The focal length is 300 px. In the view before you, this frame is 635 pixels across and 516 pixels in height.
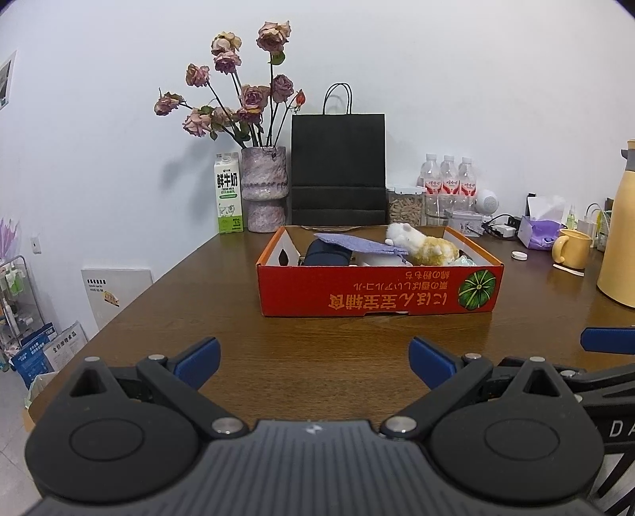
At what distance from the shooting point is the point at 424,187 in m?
0.803

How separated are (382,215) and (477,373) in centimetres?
73.5

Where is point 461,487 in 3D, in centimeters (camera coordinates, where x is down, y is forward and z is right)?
(4.0, 3.7, 2.6)

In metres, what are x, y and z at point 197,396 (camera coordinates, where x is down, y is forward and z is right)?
(0.035, 0.069, -0.031)

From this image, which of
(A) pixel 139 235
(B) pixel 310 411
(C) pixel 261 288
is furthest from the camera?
(A) pixel 139 235

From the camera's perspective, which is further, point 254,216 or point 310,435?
point 254,216

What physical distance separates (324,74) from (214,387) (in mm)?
863

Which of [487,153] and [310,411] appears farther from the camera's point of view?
[487,153]

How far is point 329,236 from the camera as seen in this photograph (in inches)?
18.19

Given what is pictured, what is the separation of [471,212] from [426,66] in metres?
0.479

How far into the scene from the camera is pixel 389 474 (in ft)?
0.141

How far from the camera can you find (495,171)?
2.682 feet

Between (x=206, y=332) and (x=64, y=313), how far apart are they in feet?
4.699

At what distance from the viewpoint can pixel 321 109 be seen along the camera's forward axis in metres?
0.798

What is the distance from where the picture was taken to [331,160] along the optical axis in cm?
75.2

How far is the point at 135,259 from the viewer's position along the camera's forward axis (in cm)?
100.2

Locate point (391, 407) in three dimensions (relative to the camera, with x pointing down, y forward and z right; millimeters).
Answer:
(123, 230, 66)

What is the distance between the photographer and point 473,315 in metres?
0.364

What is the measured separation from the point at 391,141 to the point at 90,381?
0.907 m

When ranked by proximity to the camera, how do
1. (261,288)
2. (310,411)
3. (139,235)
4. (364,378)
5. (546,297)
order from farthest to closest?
(139,235), (546,297), (261,288), (364,378), (310,411)

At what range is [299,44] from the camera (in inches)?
28.54

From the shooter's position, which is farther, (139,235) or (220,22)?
(139,235)

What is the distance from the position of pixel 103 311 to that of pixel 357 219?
116.9 cm
